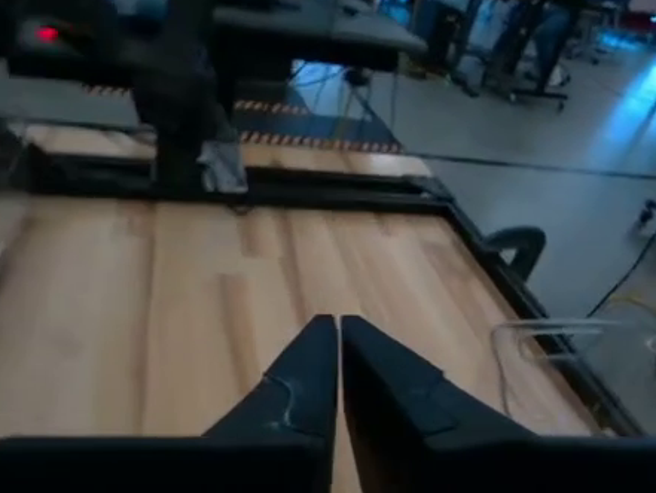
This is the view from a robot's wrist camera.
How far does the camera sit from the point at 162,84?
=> Estimated at 491 millimeters.
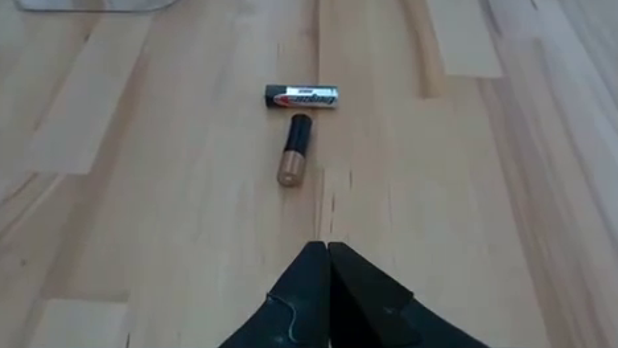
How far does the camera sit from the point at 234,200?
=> Estimated at 244 millimeters.
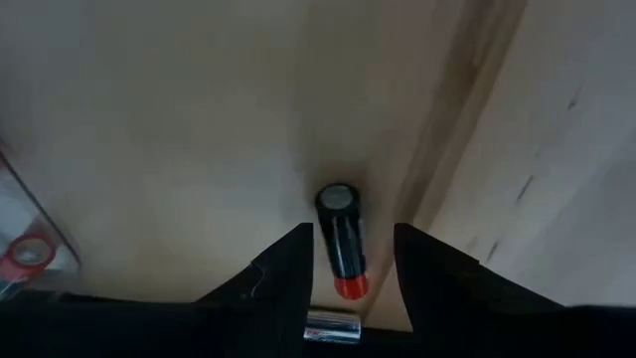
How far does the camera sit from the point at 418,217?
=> Estimated at 105 millimeters.
